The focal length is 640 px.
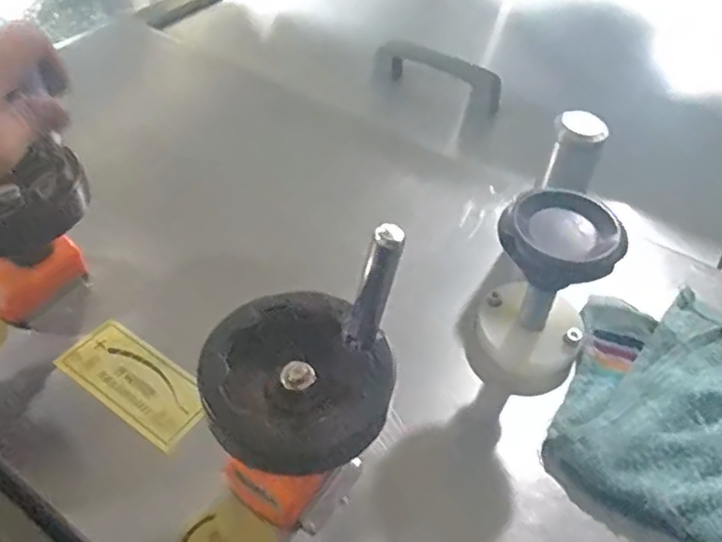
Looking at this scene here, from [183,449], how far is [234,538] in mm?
67

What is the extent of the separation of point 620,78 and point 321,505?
29.78 inches

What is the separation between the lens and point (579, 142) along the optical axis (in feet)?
1.54

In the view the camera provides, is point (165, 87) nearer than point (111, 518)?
No

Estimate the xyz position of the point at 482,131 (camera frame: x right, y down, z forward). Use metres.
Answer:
(0.132, -0.151, 0.696)

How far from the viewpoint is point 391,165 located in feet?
1.99

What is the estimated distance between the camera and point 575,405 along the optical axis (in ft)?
1.38

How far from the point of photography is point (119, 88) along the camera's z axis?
78.9cm

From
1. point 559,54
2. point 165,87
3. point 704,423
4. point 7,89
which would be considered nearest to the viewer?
point 7,89

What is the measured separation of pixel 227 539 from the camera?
0.35 metres

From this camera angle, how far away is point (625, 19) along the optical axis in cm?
89.0

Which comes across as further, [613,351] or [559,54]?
[559,54]

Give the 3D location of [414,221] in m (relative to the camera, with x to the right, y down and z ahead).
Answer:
(0.050, -0.046, 0.595)

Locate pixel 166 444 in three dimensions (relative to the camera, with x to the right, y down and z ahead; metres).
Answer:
(-0.120, 0.107, 0.395)

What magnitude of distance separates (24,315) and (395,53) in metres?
0.46

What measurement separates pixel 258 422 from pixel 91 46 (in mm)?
611

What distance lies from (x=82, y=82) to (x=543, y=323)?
619 mm

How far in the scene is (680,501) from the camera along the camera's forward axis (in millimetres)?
369

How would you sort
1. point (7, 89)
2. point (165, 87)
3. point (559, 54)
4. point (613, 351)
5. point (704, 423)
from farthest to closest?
point (559, 54), point (165, 87), point (613, 351), point (704, 423), point (7, 89)

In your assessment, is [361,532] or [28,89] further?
[361,532]

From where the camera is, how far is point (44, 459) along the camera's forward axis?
0.39m

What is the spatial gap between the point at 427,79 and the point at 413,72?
1.6cm

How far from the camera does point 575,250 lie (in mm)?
378
